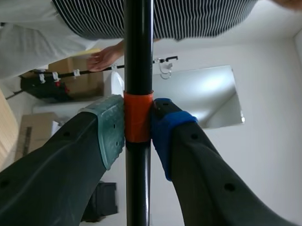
How far does the black rod near [138, 22] lie from the point of view of this shot? Roughly is fine.
=> 106 mm
Checking: how far is the surface at [114, 185] from my camera right now? Roughly is fine.
=> 2188 mm
Depth to the surface at [50, 114], please. Roughly is fine.
=> 1985 mm
Which is further into the scene, the surface at [157, 108] or the surface at [243, 122]?
=> The surface at [243, 122]
In this picture, how far from the camera is the surface at [115, 98]? Roughly is fine.
=> 119 mm
